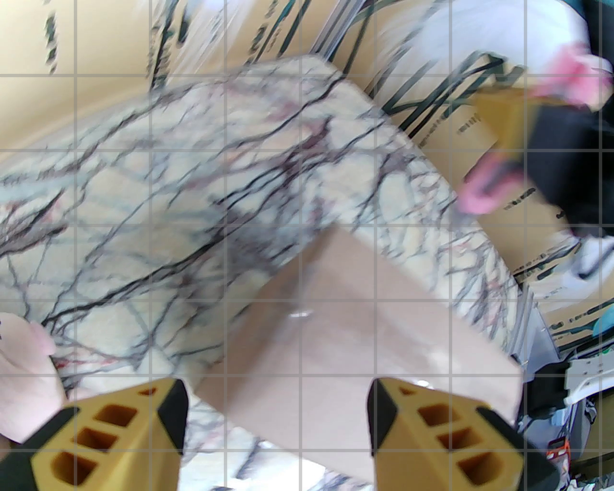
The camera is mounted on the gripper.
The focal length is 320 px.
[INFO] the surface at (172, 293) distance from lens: 30 centimeters
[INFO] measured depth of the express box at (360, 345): 16 centimeters
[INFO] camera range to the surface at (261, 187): 40 centimeters
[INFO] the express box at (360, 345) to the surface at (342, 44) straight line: 68 centimeters
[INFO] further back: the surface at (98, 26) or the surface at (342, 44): The surface at (342, 44)
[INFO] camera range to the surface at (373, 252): 19 centimeters
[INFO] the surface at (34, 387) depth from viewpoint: 15 centimeters
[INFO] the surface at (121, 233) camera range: 31 centimeters
